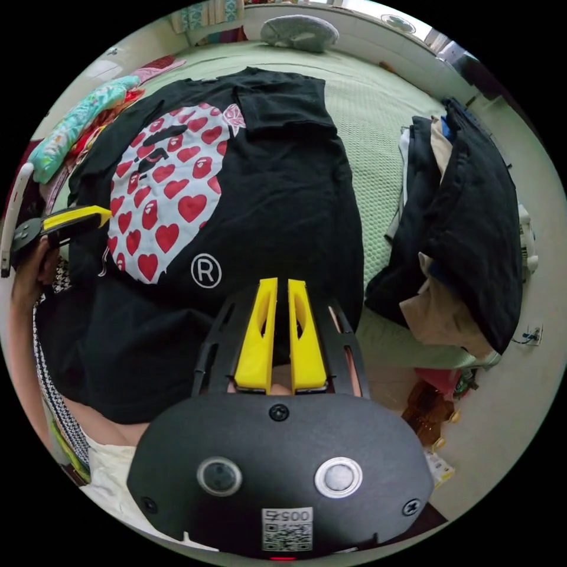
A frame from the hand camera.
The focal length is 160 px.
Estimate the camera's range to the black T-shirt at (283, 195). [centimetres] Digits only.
16.4
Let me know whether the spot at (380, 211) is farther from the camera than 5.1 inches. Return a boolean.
true
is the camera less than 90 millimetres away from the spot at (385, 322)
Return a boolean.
false
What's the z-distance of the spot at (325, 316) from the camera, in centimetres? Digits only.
8.6
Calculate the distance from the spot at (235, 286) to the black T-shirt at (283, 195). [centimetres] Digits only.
11.1
